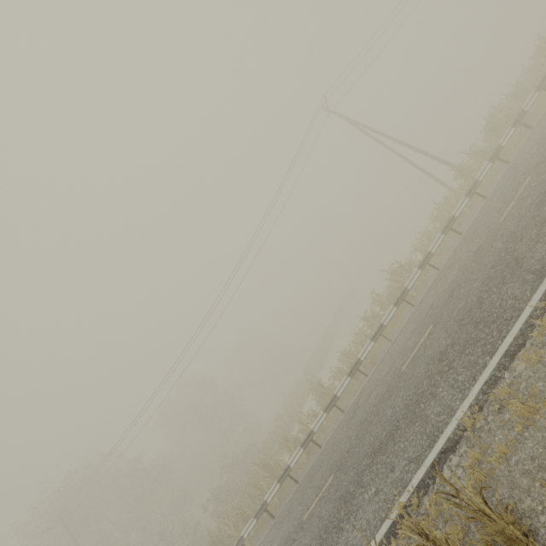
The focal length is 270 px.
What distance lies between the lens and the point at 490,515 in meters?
3.23

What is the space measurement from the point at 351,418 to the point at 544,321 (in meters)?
8.02

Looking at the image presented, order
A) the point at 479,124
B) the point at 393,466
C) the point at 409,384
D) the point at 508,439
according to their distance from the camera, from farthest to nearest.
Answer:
the point at 479,124, the point at 409,384, the point at 393,466, the point at 508,439

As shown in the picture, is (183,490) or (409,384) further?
(183,490)

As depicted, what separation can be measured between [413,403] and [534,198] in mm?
6680

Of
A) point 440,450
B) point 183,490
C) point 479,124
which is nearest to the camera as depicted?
point 440,450

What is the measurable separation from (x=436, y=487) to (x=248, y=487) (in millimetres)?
20054

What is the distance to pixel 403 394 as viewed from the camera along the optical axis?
7840mm

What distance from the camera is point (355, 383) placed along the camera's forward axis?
47.9 ft

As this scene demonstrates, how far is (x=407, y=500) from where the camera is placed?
5266 mm

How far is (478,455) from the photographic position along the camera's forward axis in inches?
179

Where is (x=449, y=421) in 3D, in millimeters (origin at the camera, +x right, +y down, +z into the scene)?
(3539, 2991, 5484)

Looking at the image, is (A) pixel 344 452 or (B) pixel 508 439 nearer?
(B) pixel 508 439

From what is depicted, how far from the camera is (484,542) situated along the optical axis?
347 centimetres

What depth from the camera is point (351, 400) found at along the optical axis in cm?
1338

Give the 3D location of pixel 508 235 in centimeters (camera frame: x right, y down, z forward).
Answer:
(676, -109, 785)

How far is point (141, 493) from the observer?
30.1 m

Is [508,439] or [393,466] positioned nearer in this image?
[508,439]
